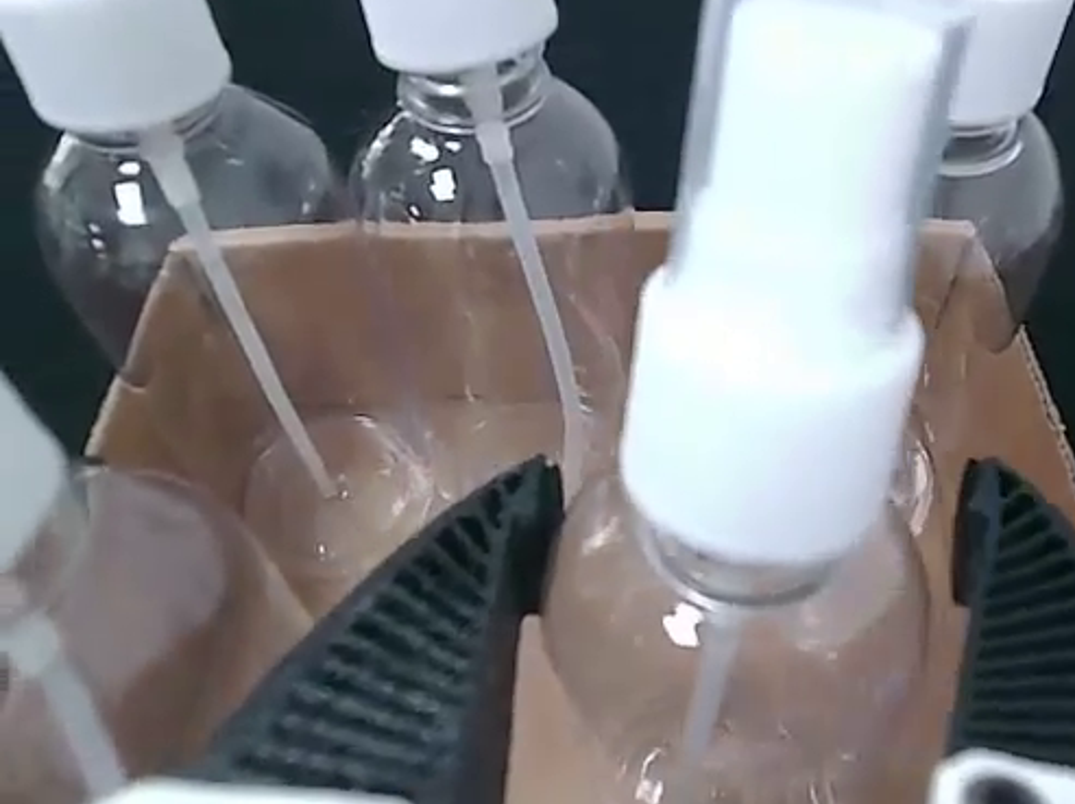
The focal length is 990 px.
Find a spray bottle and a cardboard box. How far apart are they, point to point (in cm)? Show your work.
Spray bottle: pixel (166, 155), depth ≈ 12.7 cm
Cardboard box: pixel (293, 271), depth ≈ 15.3 cm
Gap in the image plane ≈ 1.4 cm
Depth gap = 15.3 - 12.7 = 2.6 cm
Distance = √(gap in the image plane² + depth gap²) = √(1.4² + 2.6²) = 3.0 cm
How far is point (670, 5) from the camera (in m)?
0.332
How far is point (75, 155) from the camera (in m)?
0.129
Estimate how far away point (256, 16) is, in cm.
32.8
